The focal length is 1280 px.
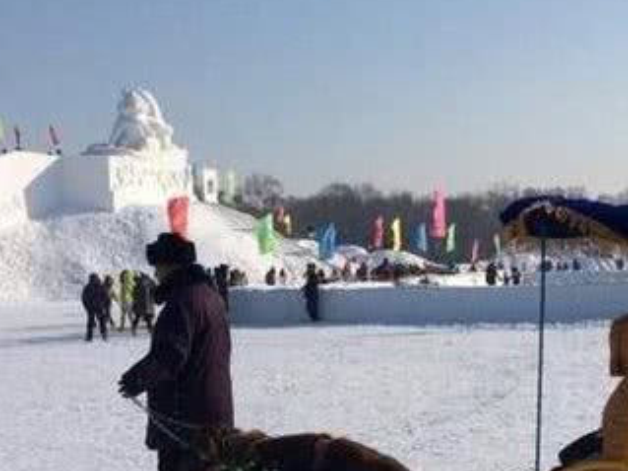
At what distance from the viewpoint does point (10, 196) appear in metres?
64.3

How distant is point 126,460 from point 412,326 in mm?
17746

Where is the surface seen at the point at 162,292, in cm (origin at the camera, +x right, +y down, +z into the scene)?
(-86, 32, 727)

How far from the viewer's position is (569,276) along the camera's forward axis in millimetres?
32724

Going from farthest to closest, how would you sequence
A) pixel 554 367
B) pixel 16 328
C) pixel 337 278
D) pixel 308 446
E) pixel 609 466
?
pixel 337 278
pixel 16 328
pixel 554 367
pixel 308 446
pixel 609 466

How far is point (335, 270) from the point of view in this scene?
5337cm

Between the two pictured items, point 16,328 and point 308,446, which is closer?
point 308,446

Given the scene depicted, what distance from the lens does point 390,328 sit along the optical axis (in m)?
27.6

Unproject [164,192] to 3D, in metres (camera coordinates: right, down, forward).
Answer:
(-8.37, -2.41, 71.97)

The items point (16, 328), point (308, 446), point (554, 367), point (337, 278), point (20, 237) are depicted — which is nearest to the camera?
point (308, 446)

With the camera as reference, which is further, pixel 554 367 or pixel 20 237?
pixel 20 237

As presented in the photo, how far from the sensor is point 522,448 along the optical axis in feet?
36.6

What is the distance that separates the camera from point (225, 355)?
744 centimetres

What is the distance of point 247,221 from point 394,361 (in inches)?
2057

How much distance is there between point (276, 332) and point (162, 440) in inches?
798

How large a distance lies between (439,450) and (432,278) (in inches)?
1274

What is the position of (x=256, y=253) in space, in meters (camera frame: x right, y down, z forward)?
(-2.81, 0.88, 63.08)

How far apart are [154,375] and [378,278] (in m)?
40.3

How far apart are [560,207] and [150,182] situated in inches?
2611

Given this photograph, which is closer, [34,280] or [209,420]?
[209,420]

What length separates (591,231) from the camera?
5.36 meters

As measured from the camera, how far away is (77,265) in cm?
5705

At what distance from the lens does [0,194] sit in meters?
63.7
